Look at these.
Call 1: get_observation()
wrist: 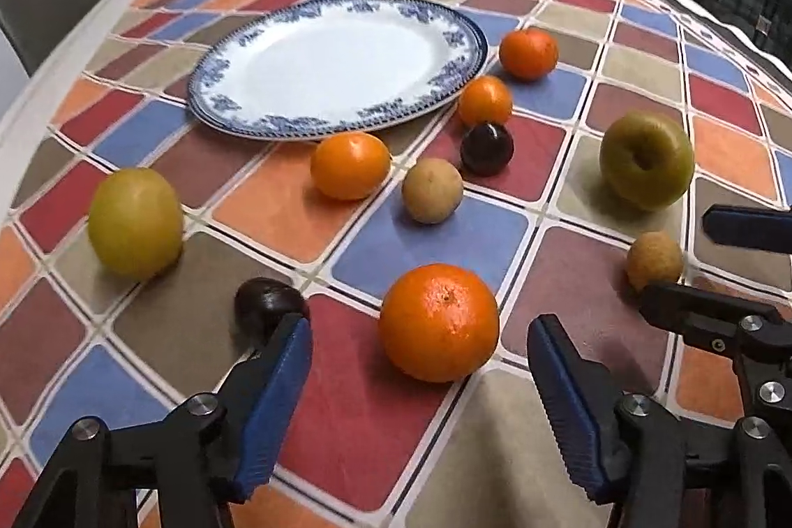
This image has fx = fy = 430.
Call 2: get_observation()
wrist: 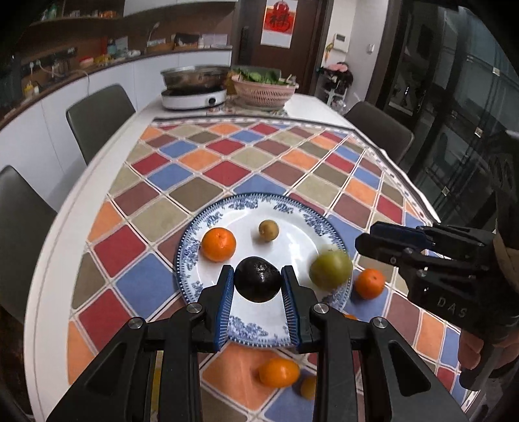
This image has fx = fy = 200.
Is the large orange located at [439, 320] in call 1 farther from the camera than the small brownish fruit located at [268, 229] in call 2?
no
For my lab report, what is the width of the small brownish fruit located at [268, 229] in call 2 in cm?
2.6 centimetres
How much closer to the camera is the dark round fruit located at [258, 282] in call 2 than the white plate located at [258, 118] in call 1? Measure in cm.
13.1 centimetres
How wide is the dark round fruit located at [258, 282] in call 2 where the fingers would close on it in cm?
2.8 centimetres
